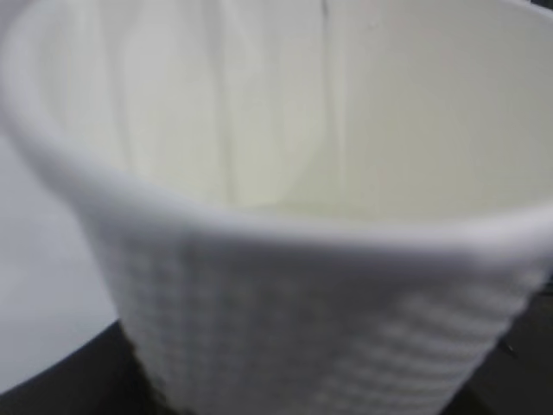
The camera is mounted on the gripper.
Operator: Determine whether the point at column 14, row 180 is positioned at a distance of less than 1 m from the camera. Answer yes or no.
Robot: Yes.
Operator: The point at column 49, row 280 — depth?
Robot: 435 mm.
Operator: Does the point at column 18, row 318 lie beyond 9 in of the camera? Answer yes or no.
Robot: Yes.
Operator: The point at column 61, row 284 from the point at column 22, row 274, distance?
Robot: 48 mm.
